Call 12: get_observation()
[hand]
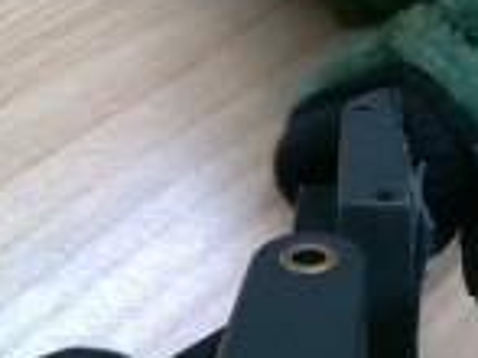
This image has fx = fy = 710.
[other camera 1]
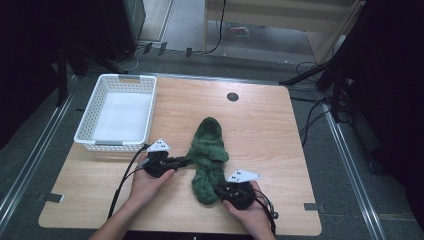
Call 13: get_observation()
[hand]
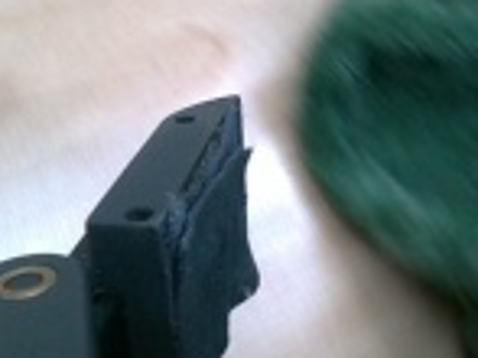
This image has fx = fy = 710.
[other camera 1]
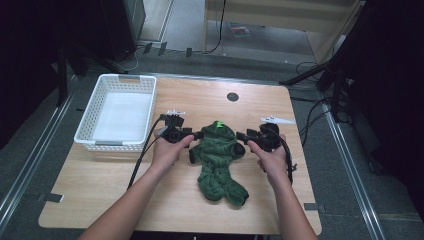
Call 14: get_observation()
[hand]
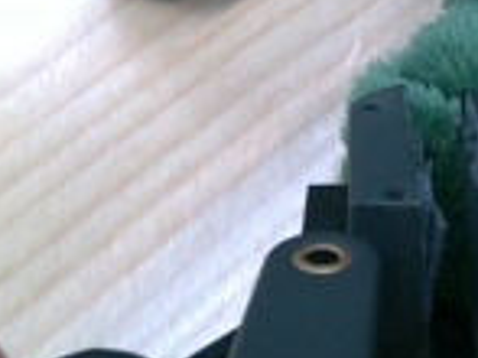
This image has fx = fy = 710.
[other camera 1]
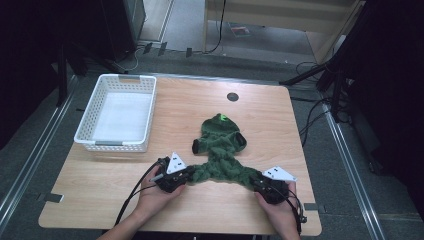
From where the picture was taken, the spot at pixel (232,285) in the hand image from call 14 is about 114 mm away.
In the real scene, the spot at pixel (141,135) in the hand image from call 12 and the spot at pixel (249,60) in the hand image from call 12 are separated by 28 mm, point to point.
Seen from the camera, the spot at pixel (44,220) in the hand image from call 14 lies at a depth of 123 mm.
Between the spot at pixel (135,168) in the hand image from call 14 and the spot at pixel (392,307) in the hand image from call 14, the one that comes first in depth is the spot at pixel (392,307) in the hand image from call 14.
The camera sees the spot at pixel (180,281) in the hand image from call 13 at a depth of 75 mm.
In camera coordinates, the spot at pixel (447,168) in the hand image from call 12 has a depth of 91 mm.
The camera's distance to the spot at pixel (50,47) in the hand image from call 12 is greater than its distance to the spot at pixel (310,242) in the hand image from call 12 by 61 mm.
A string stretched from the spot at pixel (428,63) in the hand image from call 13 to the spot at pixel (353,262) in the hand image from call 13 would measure 48 mm.
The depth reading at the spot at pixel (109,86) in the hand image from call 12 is 133 mm.
